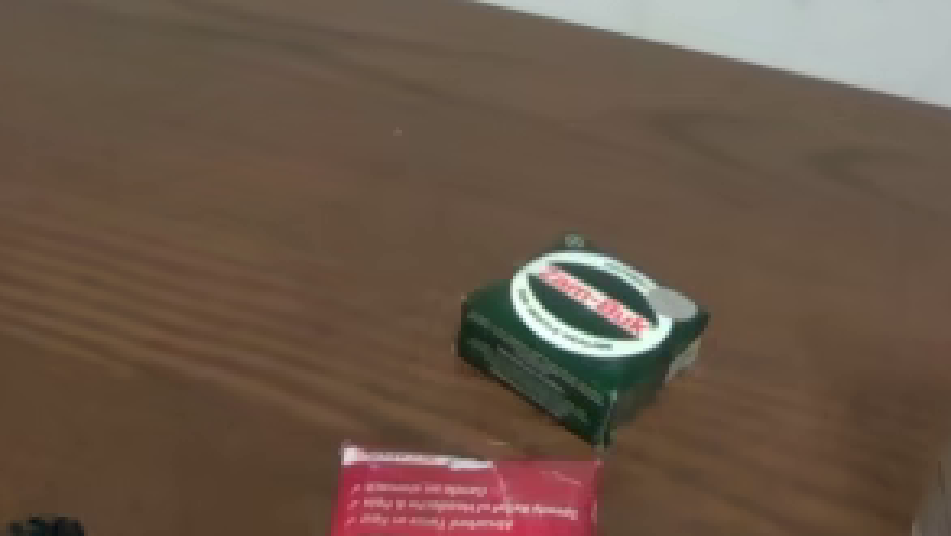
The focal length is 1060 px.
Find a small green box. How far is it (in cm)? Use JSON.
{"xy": [576, 332], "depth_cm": 34.3}
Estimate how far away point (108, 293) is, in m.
0.363
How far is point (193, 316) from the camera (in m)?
0.360
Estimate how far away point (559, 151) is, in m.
0.498
